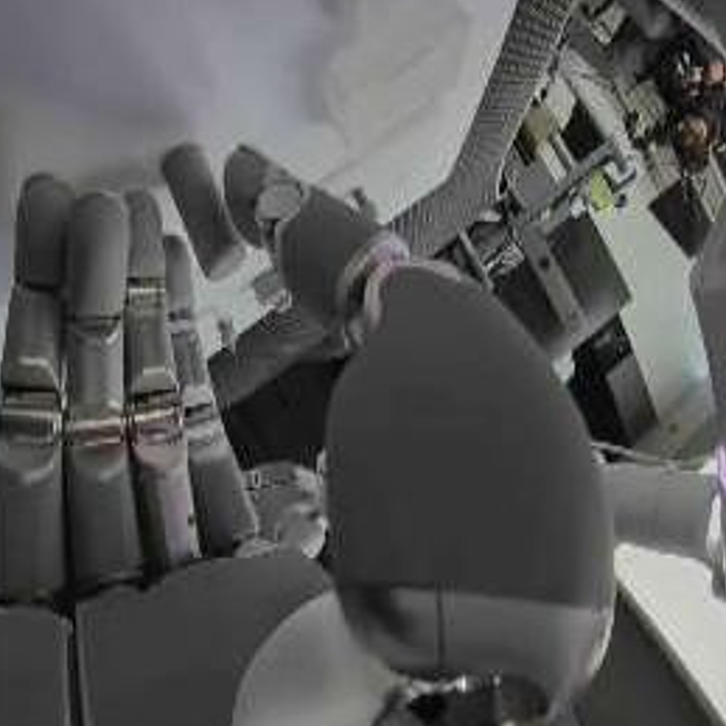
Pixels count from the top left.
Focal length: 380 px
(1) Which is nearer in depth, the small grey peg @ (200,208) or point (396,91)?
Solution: small grey peg @ (200,208)
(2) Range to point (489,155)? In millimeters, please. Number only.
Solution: 421
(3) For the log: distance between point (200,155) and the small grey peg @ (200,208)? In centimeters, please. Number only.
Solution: 1.8
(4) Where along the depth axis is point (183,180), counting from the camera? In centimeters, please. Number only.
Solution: 10.2
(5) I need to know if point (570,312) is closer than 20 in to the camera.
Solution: No
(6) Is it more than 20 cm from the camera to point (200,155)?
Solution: No
